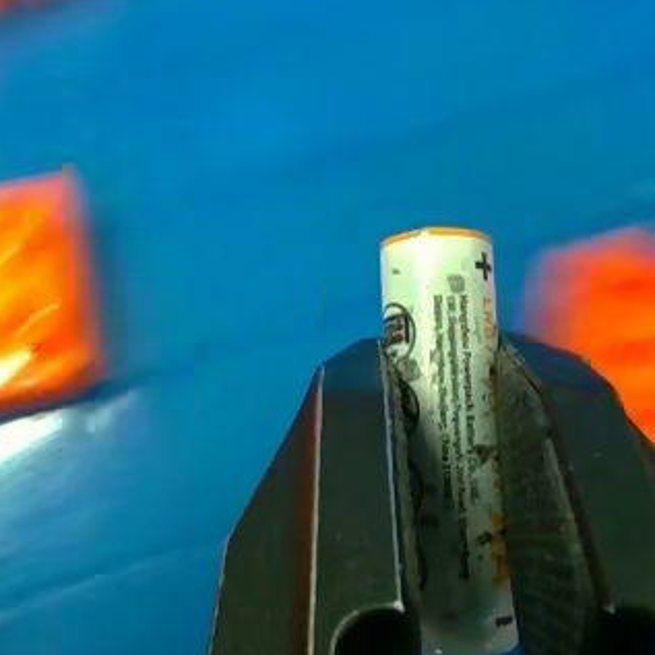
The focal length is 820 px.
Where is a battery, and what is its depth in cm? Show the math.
Location: (443, 412)
Endpoints: (434, 227), (463, 654)
Span in the image = sqrt((463 - 434)**2 + (654 - 227)**2) = 428 px
Real span ~ 4.8 cm
Depth = focal length * real span / span in the image = 820 * 4.8 / 428 = 9.2 cm
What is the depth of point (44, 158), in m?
0.136
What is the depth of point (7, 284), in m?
0.118
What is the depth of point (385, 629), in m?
0.060
